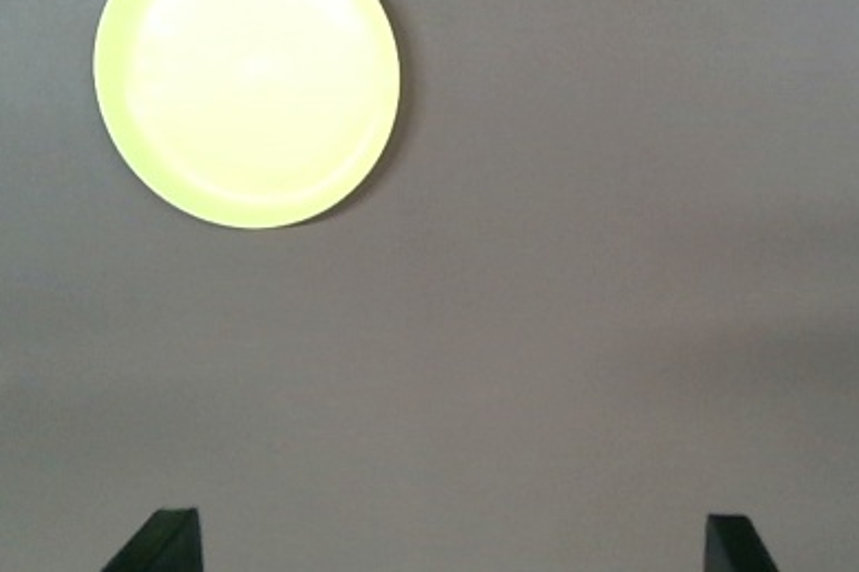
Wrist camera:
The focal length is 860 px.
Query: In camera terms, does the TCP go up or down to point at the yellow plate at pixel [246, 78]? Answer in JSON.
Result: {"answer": "up"}
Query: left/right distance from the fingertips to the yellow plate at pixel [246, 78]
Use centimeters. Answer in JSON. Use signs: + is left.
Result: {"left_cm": 15.5}
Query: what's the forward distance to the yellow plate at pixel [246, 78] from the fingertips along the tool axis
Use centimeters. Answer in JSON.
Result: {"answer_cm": 37.9}
